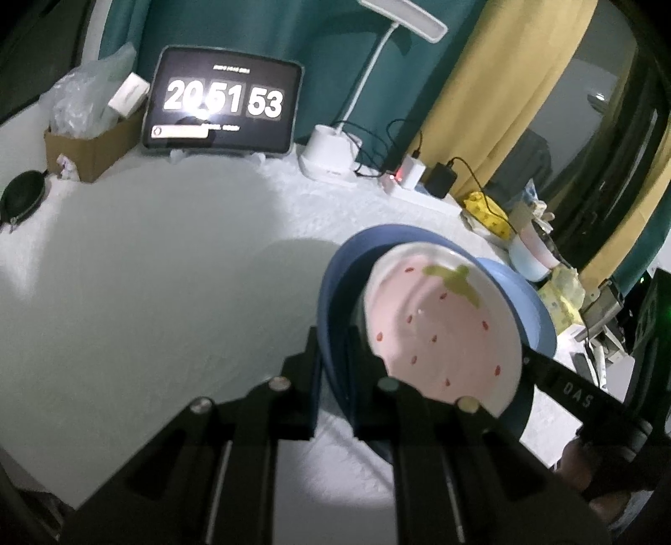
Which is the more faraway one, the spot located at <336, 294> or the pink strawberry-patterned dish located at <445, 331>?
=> The pink strawberry-patterned dish is further away.
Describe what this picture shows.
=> A black gripper is at a strawberry-patterned bowl stacked with blue dishware on a white-covered table, with a digital clock display, a lamp, a cardboard box and curtains behind.
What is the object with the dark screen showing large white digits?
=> A tablet showing a clock
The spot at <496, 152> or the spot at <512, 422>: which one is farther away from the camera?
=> The spot at <496, 152> is more distant.
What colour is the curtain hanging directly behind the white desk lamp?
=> Teal
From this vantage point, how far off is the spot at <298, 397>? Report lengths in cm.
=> Close to 7.6 centimeters.
